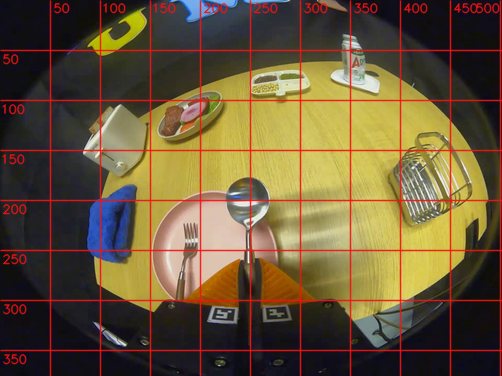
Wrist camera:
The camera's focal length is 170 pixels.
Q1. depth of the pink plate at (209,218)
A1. 24.7 cm

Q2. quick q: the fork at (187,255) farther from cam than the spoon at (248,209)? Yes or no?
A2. yes

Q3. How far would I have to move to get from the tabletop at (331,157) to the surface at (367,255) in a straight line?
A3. 18.2 cm

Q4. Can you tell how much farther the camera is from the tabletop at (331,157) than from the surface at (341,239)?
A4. 6.4 cm

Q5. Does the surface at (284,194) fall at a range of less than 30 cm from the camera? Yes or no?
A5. yes

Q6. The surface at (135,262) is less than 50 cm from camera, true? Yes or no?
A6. yes

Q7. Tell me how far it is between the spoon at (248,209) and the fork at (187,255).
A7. 15.6 cm

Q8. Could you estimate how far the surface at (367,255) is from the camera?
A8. 16.3 cm

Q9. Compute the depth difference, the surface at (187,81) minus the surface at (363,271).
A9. 33.3 cm

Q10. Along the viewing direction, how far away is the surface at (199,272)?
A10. 21.1 cm

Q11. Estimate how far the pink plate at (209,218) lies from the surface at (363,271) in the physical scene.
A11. 23.8 cm

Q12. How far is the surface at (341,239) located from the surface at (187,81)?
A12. 72.1 cm

